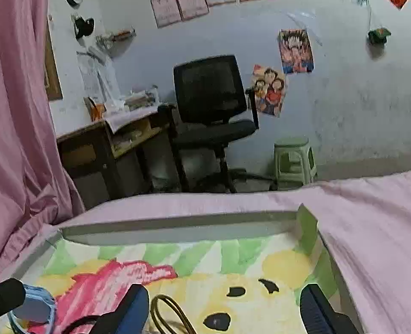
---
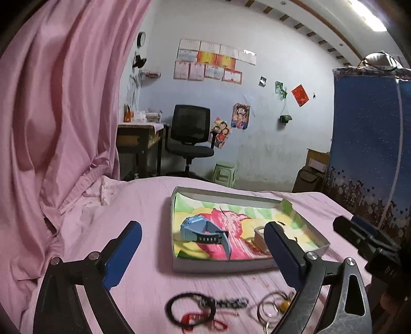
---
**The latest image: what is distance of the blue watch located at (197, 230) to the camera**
That's 10.0 inches.

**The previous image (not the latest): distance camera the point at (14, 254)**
Somewhere near 23.4 inches.

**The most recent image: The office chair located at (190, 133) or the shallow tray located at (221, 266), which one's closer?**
It's the shallow tray.

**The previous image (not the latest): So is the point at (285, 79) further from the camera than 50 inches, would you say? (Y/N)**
Y

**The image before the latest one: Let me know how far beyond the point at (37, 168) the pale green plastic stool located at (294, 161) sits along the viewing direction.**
35.9 inches, approximately.

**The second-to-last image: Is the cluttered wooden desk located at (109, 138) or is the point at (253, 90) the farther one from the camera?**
The point at (253, 90) is the more distant one.

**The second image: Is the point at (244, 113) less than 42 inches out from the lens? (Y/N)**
N

